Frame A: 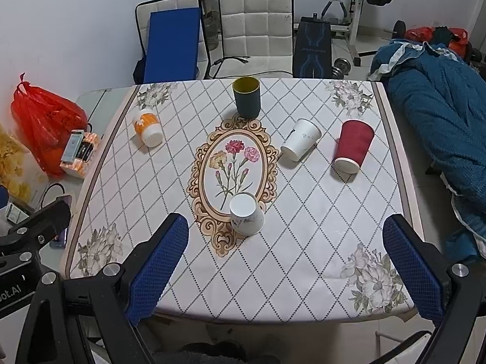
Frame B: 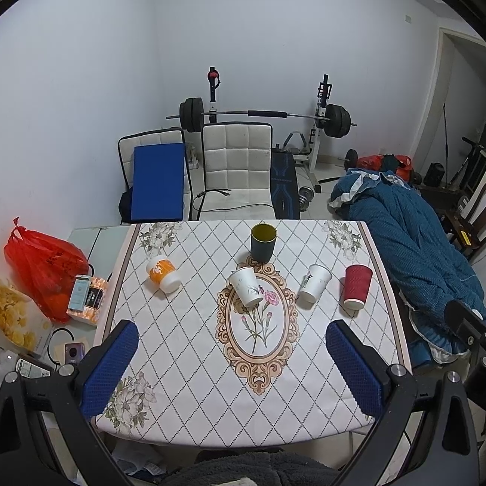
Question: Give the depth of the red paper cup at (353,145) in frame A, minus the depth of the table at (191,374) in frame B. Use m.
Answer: 0.114 m

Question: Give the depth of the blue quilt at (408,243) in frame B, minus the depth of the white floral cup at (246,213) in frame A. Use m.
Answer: 0.726 m

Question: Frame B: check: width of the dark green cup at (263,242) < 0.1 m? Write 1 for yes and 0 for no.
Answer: 1

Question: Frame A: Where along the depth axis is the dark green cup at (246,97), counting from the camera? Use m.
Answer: 0.647 m

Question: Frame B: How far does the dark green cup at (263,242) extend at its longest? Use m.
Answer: 0.121 m

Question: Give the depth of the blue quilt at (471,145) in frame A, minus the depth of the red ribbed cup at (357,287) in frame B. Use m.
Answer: 0.538 m

